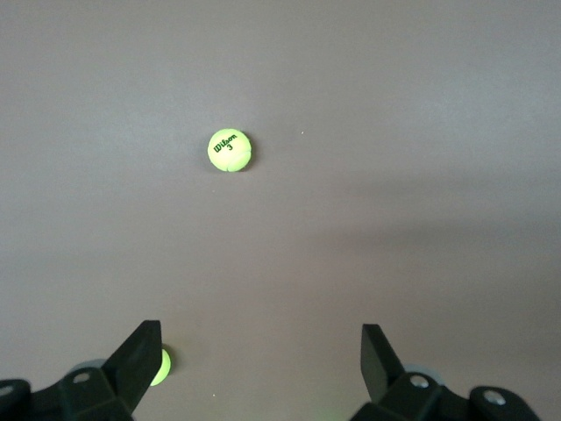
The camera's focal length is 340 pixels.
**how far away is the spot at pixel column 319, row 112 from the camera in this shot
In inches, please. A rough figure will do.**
Around 22 inches.

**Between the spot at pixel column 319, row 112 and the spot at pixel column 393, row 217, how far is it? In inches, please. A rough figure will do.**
They're about 9 inches apart.

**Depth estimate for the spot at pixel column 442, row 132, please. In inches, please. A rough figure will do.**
The spot at pixel column 442, row 132 sits about 22 inches away.

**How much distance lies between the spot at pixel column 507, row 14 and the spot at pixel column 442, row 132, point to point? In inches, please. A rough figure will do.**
Approximately 8 inches.

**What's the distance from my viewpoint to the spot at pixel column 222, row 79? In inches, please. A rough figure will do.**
It's roughly 22 inches from the lens.

